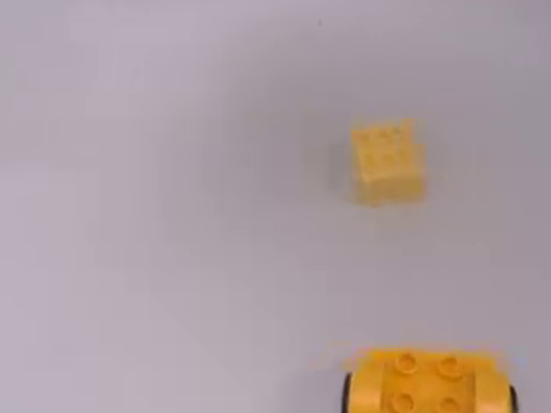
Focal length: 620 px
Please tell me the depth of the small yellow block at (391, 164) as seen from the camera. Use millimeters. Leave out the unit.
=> 293
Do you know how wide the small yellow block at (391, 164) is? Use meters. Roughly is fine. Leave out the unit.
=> 0.03
